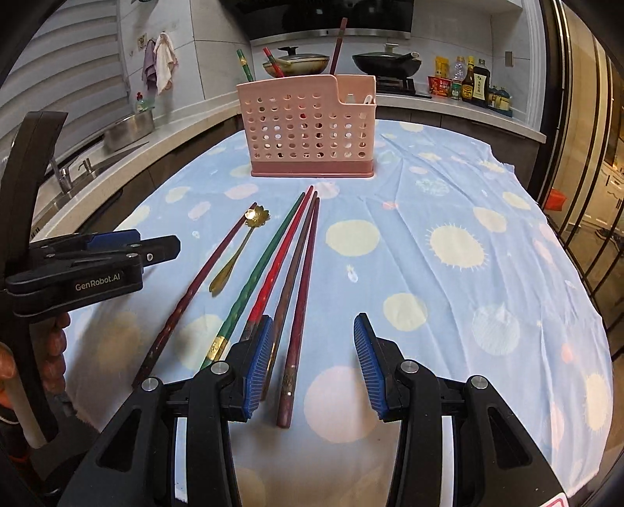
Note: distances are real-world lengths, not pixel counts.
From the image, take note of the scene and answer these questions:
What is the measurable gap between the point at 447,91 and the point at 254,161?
3.929 feet

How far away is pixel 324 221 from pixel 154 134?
0.837 meters

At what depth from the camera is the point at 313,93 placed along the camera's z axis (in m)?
0.248

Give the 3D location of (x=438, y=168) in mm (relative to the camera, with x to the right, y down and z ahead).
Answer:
(206, -156, 342)

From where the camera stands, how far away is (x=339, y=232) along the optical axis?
237mm

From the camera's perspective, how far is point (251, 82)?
0.243 m

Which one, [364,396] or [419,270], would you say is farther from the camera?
[419,270]

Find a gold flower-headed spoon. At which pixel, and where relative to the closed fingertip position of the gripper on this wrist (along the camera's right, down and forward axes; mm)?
(241,243), offset (-74, -56, 107)

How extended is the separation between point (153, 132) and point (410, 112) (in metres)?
1.007

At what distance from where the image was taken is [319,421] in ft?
0.387

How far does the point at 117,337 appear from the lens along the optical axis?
159mm

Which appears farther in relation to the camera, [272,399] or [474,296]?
[474,296]

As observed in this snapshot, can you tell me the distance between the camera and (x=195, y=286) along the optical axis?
19.6 cm

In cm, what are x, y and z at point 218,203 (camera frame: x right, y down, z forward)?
(-12.6, -7.8, 29.8)

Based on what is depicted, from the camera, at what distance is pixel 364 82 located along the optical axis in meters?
0.270

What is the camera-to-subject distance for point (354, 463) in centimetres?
9.7

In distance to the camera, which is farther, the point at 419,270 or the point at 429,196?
the point at 429,196

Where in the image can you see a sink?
[97, 170]

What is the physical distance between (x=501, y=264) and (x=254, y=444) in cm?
25.9
